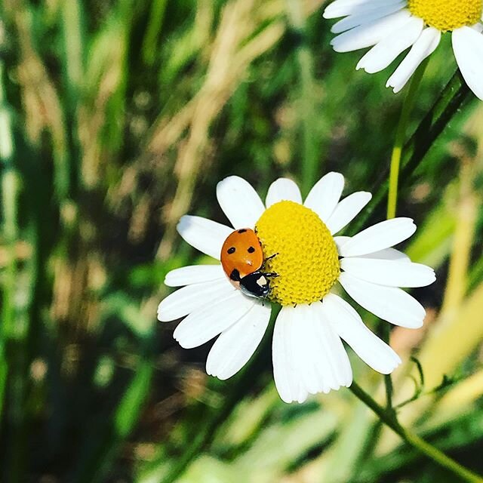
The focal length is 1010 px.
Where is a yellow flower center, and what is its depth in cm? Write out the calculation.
Location: (297, 253)
Edge pixels: (281, 201), (312, 302)
Apparent size = √((312 - 281)² + (302 - 201)²) = 106 px
Real size ≈ 1.0 cm
Distance = focal length · real size / apparent size = 1010 · 1.0 / 106 = 9.5 cm
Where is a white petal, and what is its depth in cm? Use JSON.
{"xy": [286, 358], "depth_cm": 9.5}
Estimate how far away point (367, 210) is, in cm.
10.2
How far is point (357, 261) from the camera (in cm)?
10.0
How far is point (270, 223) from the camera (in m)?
0.10
